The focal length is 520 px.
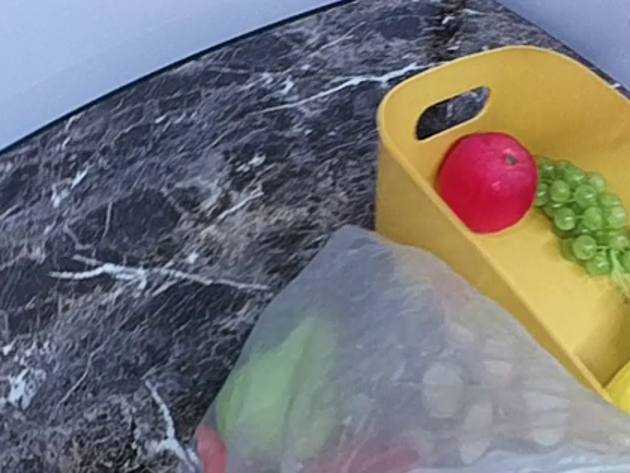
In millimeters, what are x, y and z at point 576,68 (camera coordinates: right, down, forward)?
(205, -134, 356)

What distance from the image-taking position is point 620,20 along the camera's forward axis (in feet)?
1.87

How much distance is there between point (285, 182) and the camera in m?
0.42

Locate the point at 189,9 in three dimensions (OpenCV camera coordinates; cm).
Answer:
(-13.3, -24.9, 51.5)

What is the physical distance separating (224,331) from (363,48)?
35.8 cm

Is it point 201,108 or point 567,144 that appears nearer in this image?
point 567,144

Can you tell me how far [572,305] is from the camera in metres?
0.36

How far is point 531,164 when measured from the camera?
35.9 cm

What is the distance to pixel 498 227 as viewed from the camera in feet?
1.24

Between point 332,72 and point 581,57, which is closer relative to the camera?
point 332,72

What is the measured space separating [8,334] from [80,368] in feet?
0.23

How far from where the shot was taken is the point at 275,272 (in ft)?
1.22

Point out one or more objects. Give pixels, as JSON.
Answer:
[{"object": "bag", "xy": [449, 397]}]

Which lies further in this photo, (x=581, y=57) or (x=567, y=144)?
(x=581, y=57)

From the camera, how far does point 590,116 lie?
0.37 m

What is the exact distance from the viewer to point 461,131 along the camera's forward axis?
0.39 metres

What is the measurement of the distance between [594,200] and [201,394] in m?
0.33

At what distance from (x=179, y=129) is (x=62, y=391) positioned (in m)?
0.26
